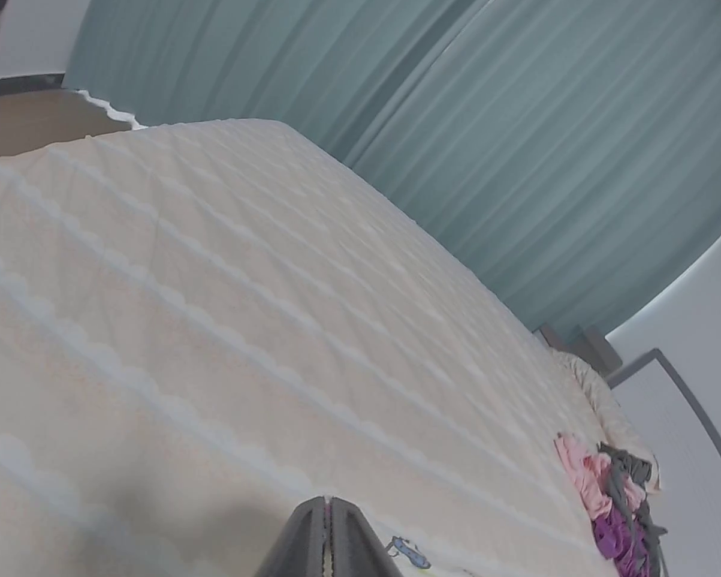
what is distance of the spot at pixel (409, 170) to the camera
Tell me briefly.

The distance between the lens and the spot at pixel (409, 170) is 134.0 cm.

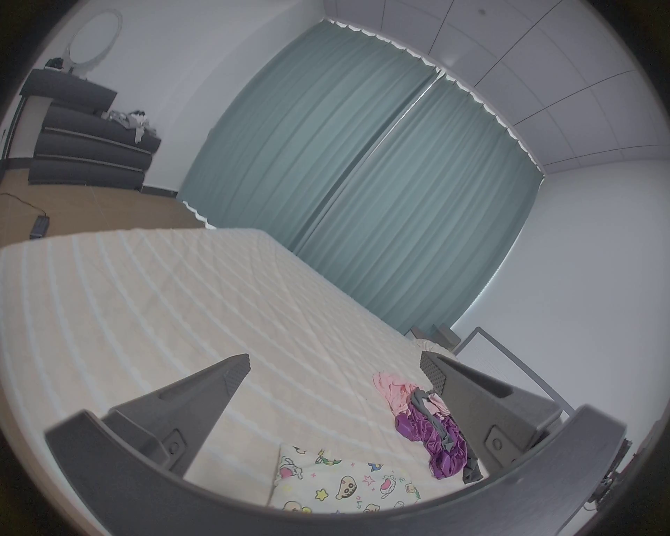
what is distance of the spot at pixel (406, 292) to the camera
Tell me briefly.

The distance between the lens and the spot at pixel (406, 292) is 164.9 cm.

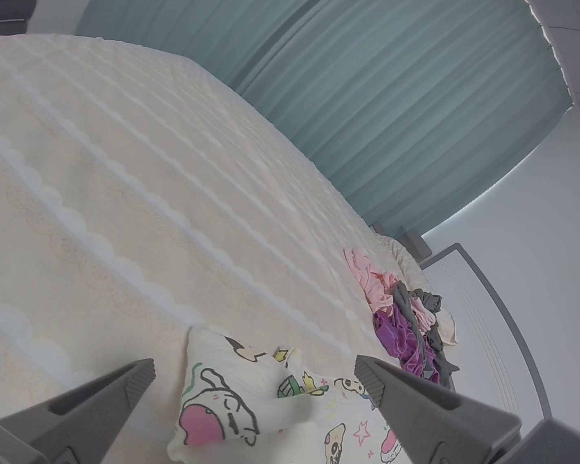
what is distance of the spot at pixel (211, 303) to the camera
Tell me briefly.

The distance between the lens and the spot at pixel (211, 303) is 16.0 cm.

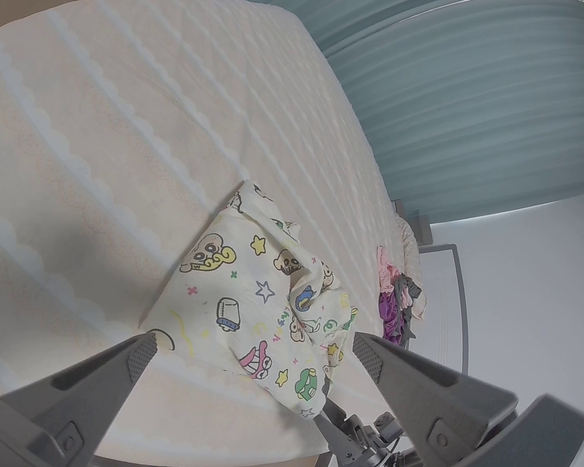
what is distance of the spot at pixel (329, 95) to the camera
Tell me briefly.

The distance between the lens and the spot at pixel (329, 95) is 74.9 cm.

